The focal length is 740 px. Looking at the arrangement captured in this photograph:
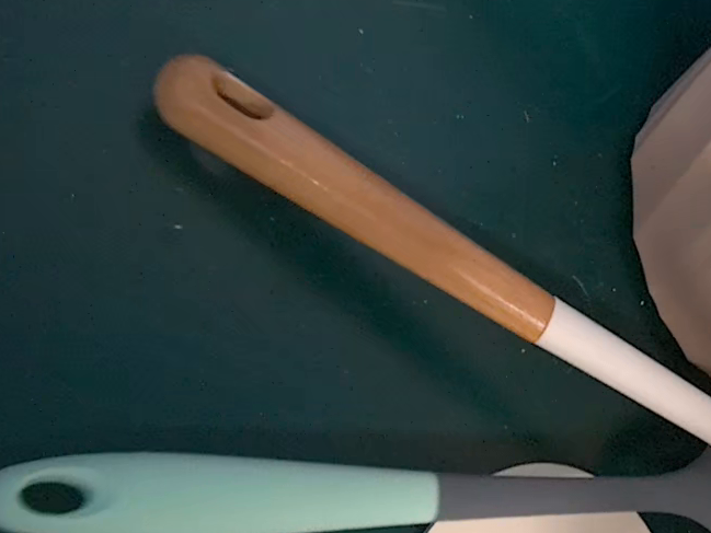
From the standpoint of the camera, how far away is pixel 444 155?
0.956 ft

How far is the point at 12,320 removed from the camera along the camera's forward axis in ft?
0.716

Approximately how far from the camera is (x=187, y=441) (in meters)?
0.224

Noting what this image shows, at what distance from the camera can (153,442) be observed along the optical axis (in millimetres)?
220

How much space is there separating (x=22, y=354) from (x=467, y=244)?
0.118 metres

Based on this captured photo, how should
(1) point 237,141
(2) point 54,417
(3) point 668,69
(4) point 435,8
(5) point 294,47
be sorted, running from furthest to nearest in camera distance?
(3) point 668,69 → (4) point 435,8 → (5) point 294,47 → (1) point 237,141 → (2) point 54,417

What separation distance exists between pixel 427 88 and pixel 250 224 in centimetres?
9.0

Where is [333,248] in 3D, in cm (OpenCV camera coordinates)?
(-0.4, -0.4, 26.0)

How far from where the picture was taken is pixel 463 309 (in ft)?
0.902

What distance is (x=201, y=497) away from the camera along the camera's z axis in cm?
21.1

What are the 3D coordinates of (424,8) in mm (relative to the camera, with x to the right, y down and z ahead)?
(30, -90, 308)

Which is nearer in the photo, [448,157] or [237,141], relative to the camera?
[237,141]

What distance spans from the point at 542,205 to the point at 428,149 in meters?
0.053

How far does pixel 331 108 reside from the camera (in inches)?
10.87

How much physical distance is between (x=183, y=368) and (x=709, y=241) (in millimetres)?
189

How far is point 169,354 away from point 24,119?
6.4 cm

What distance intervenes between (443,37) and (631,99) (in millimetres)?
104

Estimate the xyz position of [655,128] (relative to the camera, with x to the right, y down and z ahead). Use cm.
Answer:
(12.6, -5.7, 30.5)

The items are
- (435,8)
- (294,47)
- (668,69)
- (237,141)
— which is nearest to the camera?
(237,141)

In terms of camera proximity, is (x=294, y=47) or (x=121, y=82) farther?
(x=294, y=47)

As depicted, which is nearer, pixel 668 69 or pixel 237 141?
pixel 237 141

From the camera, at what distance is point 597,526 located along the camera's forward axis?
0.871ft

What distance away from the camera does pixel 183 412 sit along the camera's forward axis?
0.226 metres
